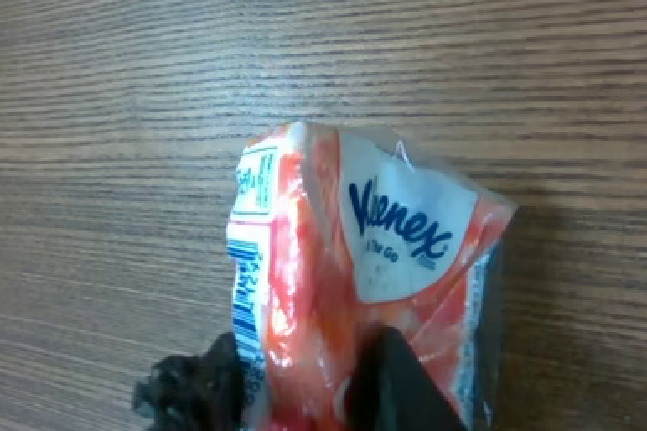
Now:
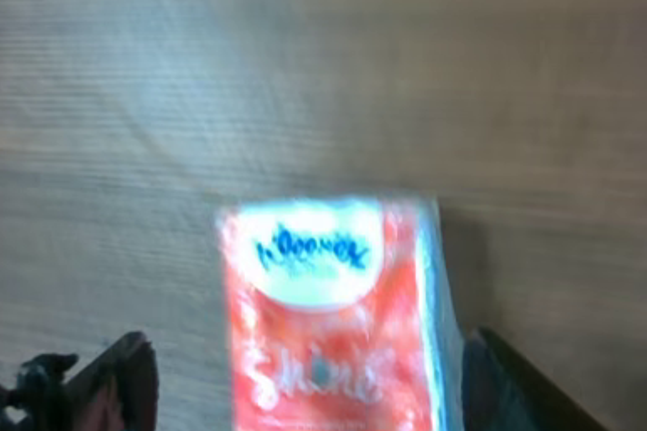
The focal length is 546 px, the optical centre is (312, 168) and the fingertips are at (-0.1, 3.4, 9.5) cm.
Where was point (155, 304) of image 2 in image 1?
[141, 315]
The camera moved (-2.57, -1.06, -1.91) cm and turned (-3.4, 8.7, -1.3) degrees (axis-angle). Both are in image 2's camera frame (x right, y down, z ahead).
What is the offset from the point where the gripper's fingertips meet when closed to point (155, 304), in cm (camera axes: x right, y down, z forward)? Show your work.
Match in image 1: (141, 315)
Lens distortion: small
Without the rotation = (141, 315) rotated by (3.4, -8.7, 1.3) degrees = (45, 284)
Disparity in x = 45 − 155 = -110 px
Pixels from centre = 45 − 312 = -267 px
Depth = (focal length × move right − pixels from centre × move ahead) ÷ disparity = (546 × (-2.57) − (-267) × (-1.91)) ÷ (-110) = (-1403.22 − 509.97) ÷ (-110) = -1913.19 ÷ (-110) = 17.4 cm
Right of the camera = (x − centre x) × depth ÷ focal length = (155 − 312) × 17.4 ÷ 546 = -5.0 cm
Down from the camera = (y − centre y) × depth ÷ focal length = (304 − 168) × 17.4 ÷ 546 = 4.3 cm
Offset = (right, down, depth) − fingertips = (-5.0, 4.3, 17.4) − (-0.1, 3.4, 9.5) = (-4.9, 0.9, 7.9) cm
Between the fingers? no
